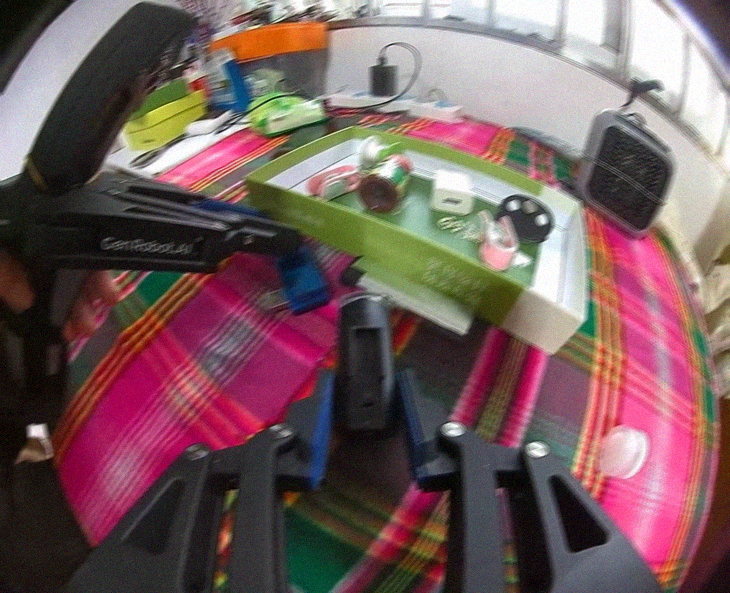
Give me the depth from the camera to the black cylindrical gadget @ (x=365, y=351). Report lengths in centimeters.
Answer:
11.3 cm
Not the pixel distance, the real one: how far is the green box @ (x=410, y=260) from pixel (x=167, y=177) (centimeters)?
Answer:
37.2 cm
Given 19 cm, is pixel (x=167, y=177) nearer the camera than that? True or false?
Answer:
False
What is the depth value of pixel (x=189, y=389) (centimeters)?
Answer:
12.4 cm
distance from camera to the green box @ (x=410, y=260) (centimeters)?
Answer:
14.8 cm
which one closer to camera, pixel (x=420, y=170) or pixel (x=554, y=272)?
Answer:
Pixel (x=554, y=272)
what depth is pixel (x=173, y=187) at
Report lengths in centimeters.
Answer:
13.4 cm
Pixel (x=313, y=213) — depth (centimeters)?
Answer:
16.7 cm
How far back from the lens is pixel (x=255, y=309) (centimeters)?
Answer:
15.5 cm
